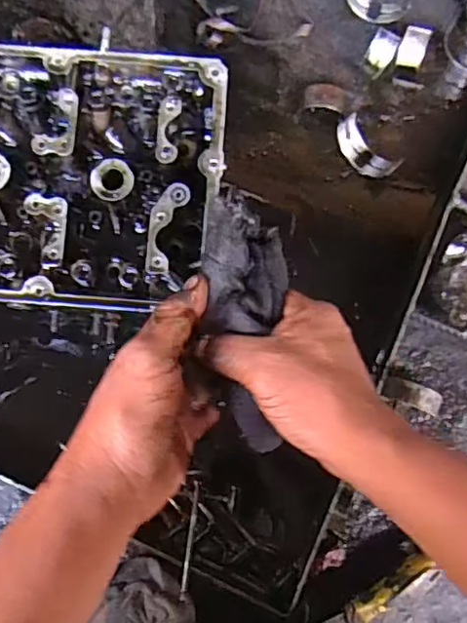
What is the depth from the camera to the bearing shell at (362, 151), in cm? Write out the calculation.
Edge pixels: (338, 123), (391, 175)
Physical size parallel to the image plane: about 7.8 cm
Apparent size = sqrt((391 - 338)^2 + (175 - 123)^2) = 74 px
Focal length: about 590 px
Distance = focal length * physical size / apparent size = 590 * 7.8 / 74 = 62.2 cm
